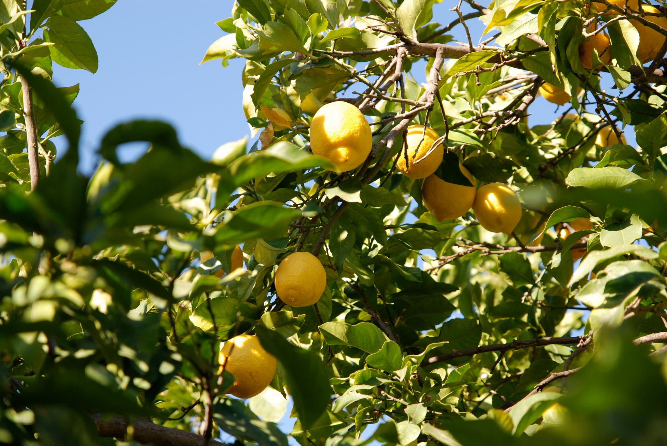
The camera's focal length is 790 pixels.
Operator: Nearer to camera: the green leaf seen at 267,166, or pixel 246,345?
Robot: The green leaf seen at 267,166
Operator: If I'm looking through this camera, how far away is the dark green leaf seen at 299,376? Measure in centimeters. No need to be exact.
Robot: 67 cm
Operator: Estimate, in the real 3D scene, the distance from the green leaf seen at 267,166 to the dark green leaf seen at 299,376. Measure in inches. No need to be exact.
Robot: 7 in
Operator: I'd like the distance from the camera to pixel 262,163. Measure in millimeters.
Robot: 617 mm
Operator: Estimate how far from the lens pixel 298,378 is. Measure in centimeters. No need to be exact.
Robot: 67 cm
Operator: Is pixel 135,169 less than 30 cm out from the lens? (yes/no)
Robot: No
